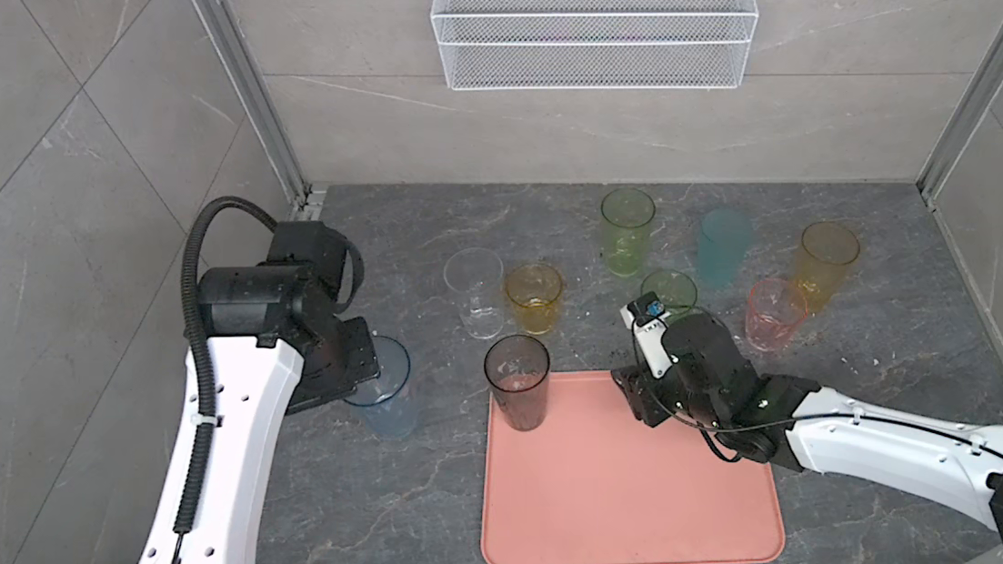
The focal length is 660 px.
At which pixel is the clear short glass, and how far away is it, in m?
(474, 275), 1.107 m
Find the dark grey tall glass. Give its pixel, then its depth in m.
(511, 360), 0.841 m
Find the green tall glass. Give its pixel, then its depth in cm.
(626, 221), 100.0 cm
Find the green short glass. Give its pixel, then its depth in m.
(676, 291), 1.008 m
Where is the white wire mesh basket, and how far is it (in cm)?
(581, 44), 90.3 cm
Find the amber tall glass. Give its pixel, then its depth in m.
(823, 259), 0.952 m
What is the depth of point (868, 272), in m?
1.12
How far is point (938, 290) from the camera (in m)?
1.09
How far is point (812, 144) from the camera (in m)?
1.21
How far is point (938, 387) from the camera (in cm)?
99.1
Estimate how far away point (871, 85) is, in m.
1.11
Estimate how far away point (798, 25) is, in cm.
103.3
